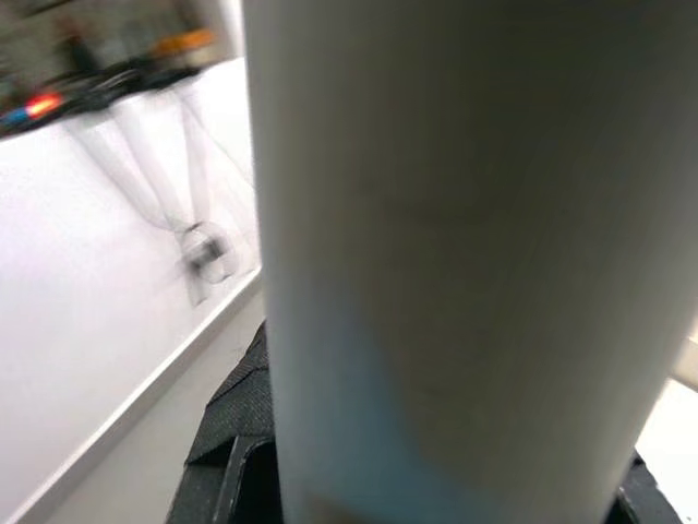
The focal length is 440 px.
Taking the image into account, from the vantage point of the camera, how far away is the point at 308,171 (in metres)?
0.049

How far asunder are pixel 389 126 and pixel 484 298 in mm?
21

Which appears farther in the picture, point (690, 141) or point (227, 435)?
point (227, 435)

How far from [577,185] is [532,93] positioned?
10 millimetres

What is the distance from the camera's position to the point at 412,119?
0.144 ft

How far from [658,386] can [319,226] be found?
0.047m

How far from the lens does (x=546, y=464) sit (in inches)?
2.11

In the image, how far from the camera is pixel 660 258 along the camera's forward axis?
4.7 cm

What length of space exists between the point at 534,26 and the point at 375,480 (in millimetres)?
55

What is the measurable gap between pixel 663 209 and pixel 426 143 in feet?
0.084

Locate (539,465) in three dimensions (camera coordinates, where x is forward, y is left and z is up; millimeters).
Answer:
(53, -23, -25)

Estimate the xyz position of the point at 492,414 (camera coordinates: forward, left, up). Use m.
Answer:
(0.051, -0.017, -0.018)

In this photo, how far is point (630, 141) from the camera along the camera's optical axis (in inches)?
1.69

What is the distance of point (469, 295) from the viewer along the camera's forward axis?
47mm

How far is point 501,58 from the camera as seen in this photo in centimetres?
4.2

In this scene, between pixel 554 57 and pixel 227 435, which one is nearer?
pixel 554 57

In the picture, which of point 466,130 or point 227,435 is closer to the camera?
point 466,130

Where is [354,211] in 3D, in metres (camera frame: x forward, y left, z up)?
(0.048, -0.001, 0.005)

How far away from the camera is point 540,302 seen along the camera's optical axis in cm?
4.7

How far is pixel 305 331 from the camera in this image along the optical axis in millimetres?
56

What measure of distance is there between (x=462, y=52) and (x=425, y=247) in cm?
1.9
